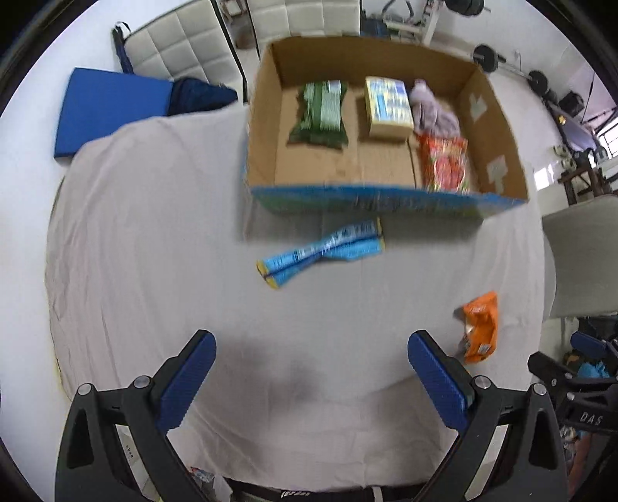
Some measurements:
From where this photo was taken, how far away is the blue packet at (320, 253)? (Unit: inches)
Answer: 11.8 in
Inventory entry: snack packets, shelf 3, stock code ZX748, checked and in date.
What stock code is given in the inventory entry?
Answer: ZX748
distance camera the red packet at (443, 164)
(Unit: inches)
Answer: 10.7 in
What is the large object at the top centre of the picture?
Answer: It is an open cardboard box with a few items inside.
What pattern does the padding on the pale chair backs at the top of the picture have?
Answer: Quilted squares
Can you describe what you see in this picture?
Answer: Your two gripper fingers reach over a cloth-covered table holding an open cardboard box of small packaged items, with a blue packet and an orange packet lying outside it, and chairs and barbells in the background.
